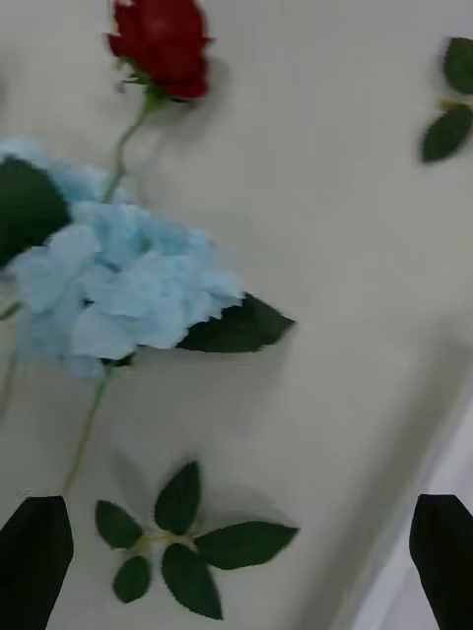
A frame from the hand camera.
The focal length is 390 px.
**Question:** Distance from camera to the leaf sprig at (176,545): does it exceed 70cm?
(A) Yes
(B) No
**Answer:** B

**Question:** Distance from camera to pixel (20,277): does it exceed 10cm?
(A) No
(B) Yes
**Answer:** B

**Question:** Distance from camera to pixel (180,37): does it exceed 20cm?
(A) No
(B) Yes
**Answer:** B

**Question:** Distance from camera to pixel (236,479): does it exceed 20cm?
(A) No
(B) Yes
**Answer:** B

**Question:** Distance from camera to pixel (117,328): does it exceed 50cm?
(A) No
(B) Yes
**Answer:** A

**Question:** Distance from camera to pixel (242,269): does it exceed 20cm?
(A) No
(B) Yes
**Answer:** B

